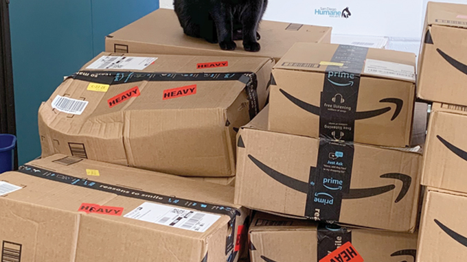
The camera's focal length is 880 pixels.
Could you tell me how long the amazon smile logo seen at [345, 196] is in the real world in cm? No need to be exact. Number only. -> 30
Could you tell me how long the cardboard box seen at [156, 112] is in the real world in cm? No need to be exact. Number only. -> 47
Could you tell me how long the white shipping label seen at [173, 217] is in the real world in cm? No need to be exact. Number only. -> 16
